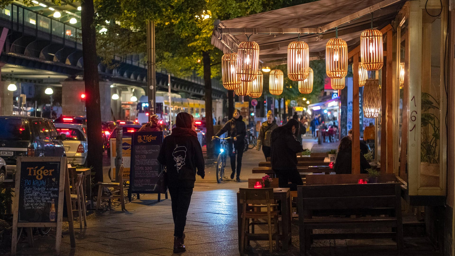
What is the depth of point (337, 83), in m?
11.023
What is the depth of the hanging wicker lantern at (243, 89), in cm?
1007.0
